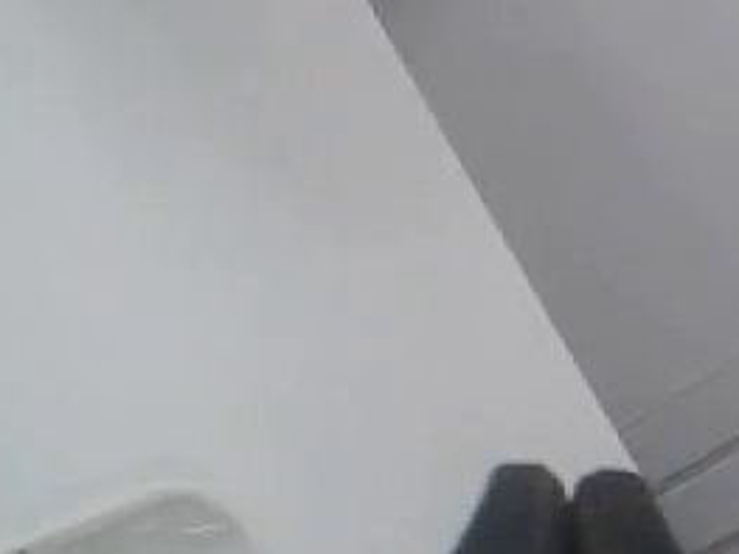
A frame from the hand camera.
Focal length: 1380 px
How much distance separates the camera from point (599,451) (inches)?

26.4 in.

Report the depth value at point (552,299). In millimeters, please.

1125 mm.

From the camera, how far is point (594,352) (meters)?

1.108 m.

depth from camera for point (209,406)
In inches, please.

20.6 in.

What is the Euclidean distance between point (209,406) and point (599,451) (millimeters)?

228 mm.

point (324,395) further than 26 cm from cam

Yes.

